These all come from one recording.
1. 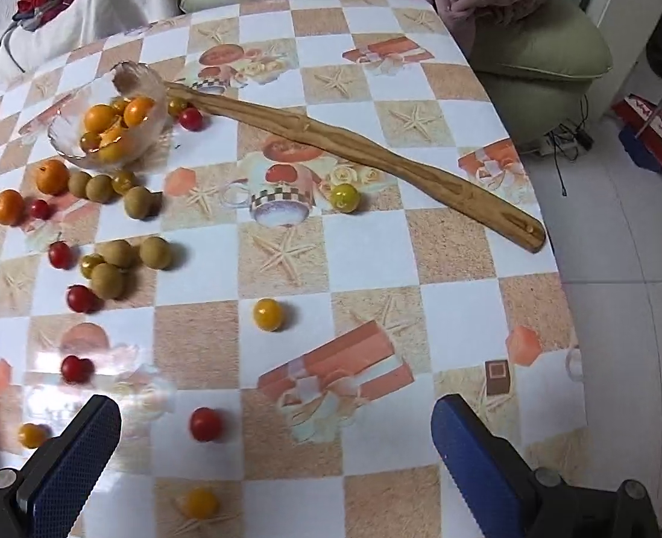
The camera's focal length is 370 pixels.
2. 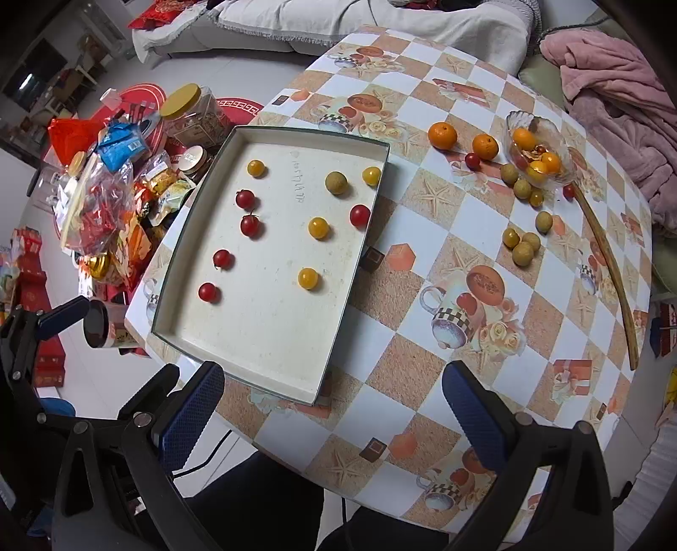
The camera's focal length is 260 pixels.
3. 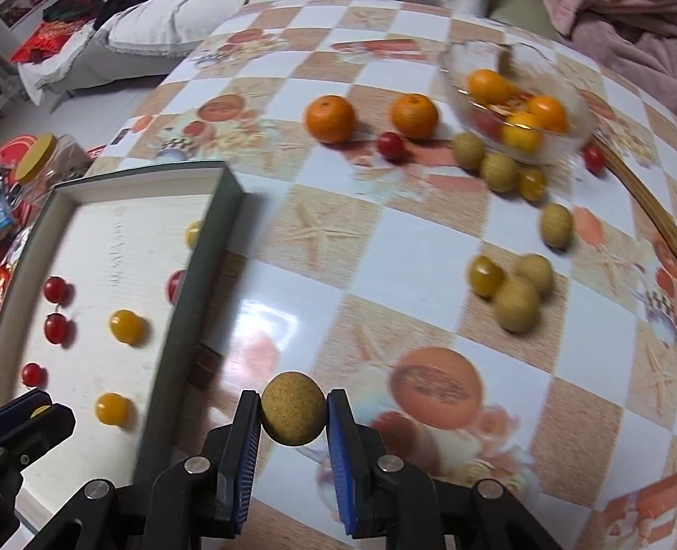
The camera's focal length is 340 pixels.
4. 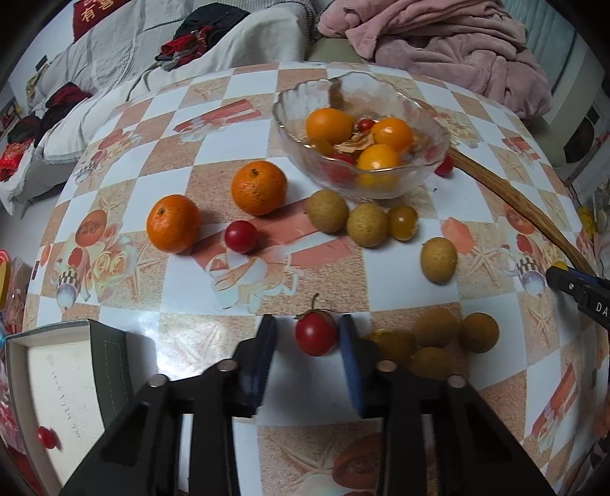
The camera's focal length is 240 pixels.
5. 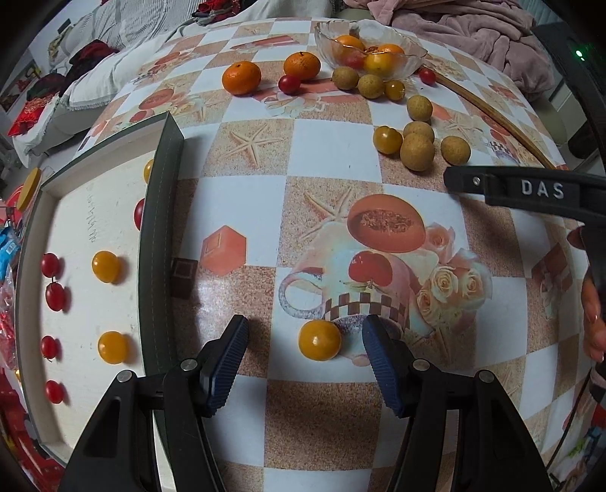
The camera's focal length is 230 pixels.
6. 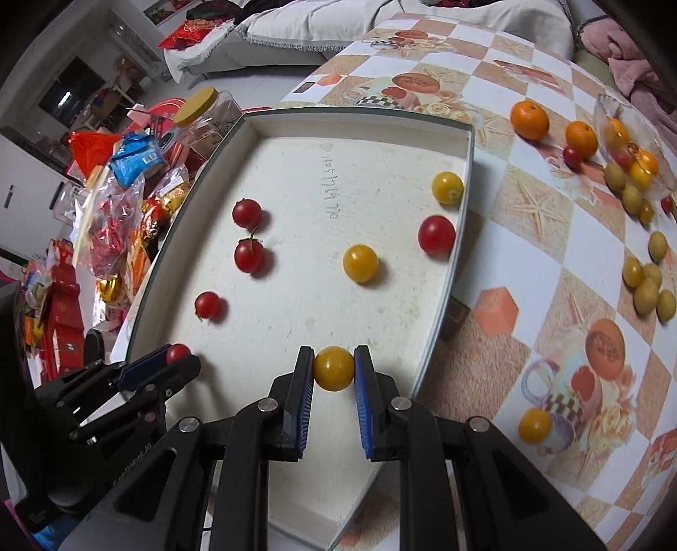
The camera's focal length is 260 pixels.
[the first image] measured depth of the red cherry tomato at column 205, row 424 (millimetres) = 209
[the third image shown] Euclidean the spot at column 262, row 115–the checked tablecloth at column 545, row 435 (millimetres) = 316
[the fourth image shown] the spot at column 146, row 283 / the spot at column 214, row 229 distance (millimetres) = 63
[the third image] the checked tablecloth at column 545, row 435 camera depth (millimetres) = 144
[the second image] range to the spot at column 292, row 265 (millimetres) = 277
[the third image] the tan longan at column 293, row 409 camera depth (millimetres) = 103
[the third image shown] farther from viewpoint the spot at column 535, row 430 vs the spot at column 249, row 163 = spot at column 249, row 163
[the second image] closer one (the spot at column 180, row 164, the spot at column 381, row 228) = spot at column 381, row 228
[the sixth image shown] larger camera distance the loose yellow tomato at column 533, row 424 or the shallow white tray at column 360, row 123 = shallow white tray
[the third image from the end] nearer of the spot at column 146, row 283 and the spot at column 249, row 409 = spot at column 249, row 409
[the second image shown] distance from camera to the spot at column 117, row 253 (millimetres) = 439
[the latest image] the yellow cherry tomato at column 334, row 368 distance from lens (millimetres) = 112
